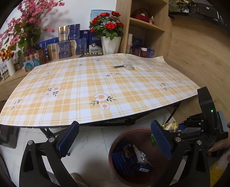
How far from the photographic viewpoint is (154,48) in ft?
2.730

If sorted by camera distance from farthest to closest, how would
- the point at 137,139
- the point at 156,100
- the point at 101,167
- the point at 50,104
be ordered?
the point at 101,167 > the point at 137,139 > the point at 156,100 > the point at 50,104

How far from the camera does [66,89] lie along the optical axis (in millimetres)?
273

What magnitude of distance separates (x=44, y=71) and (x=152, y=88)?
1.909 feet

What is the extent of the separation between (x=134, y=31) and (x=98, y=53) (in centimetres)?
53.6

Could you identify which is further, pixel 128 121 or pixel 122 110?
pixel 128 121

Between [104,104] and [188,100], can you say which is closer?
[104,104]

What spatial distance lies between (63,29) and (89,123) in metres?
0.861

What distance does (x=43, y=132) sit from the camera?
0.834 ft

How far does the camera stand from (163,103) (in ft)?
0.857

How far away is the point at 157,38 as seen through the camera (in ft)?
2.422

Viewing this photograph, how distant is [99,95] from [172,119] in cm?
91.9

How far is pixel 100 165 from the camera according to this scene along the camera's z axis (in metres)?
0.459

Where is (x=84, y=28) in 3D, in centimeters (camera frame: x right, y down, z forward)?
(-33.1, -73.6, 72.7)

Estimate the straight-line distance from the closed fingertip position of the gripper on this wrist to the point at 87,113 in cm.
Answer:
10.0

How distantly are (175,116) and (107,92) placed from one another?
2.988 ft

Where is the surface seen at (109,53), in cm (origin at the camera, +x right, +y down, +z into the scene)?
(-4.4, -35.6, 69.0)

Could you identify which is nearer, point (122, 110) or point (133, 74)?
point (122, 110)

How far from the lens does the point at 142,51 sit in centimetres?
77.4

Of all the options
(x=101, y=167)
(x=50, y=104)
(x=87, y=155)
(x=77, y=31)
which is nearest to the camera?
(x=50, y=104)

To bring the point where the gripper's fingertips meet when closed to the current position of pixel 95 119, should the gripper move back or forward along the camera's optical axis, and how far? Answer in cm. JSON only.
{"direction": "forward", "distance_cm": 6.5}

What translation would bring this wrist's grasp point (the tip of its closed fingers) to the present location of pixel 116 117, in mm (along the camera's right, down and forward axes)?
(6, 16, 76)

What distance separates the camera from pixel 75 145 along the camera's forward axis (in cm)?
55.1

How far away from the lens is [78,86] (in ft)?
0.957

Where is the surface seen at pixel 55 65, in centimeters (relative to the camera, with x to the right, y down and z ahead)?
(-38.5, -19.5, 45.5)

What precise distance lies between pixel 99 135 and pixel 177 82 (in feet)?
2.184

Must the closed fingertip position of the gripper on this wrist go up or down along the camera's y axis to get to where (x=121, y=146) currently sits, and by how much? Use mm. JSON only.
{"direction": "down", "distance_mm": 184}
